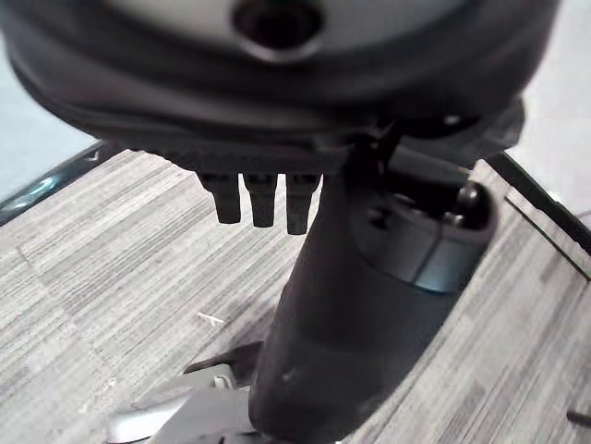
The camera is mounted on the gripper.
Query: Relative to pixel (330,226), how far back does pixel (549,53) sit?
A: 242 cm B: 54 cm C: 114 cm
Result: B
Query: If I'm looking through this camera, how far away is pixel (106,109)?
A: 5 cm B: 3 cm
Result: A
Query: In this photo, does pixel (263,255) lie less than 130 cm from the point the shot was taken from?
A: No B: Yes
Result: B
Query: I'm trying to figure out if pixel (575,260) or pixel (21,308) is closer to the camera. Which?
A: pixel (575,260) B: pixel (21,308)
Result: B
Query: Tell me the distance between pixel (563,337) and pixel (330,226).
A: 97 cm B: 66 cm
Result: A
